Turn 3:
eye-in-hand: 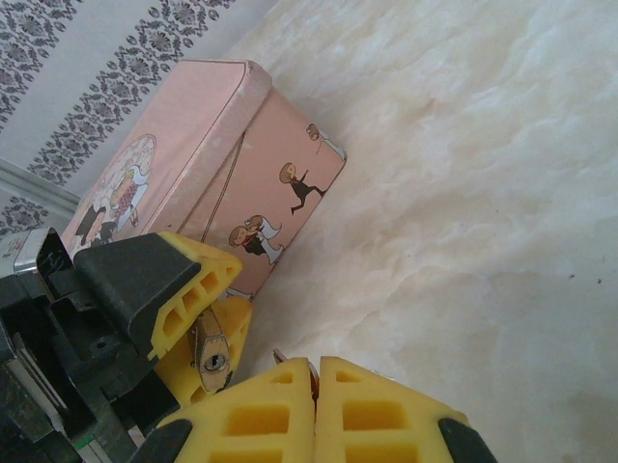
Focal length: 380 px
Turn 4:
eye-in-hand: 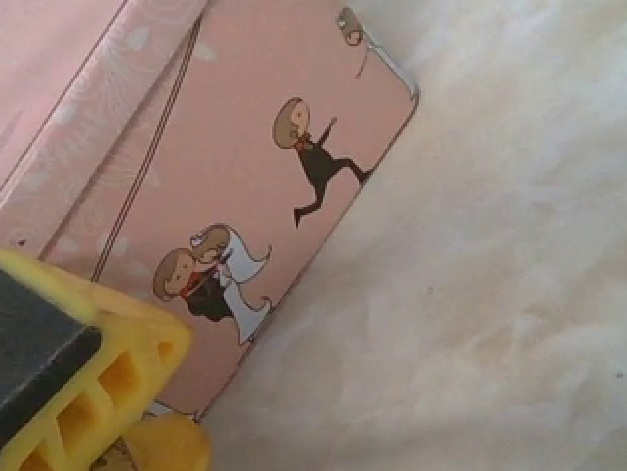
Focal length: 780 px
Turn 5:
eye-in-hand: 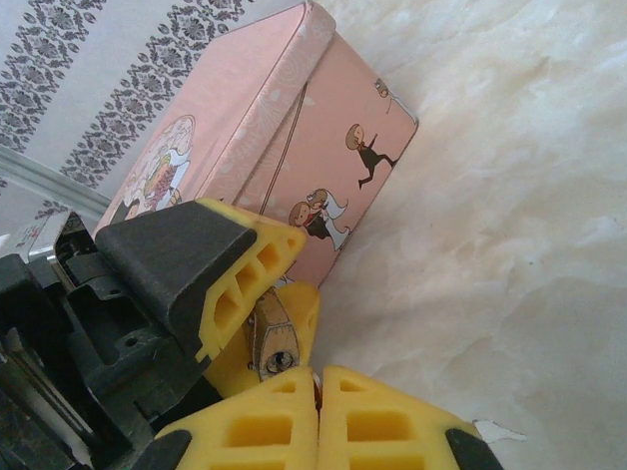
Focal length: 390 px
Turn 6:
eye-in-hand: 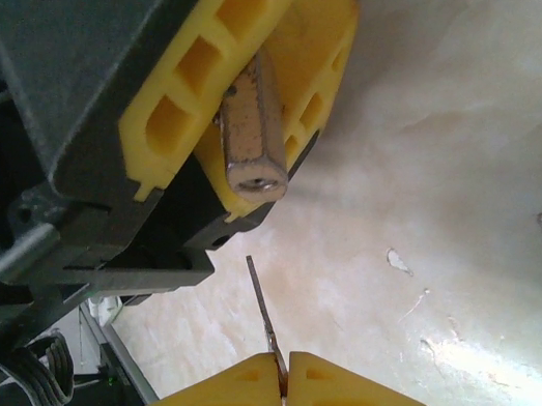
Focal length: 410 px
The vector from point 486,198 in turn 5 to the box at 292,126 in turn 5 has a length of 9.0 cm.
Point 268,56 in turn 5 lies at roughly 18.1 cm from the camera.
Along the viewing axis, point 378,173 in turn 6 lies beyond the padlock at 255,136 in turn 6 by 6.8 cm.
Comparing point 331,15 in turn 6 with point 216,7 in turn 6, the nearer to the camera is point 216,7 in turn 6.
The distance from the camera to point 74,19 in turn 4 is 18.0 cm.
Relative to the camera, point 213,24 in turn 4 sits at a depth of 17.6 cm.
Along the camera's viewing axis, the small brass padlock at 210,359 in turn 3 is 17.2 cm out.
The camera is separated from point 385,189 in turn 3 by 21.5 cm.
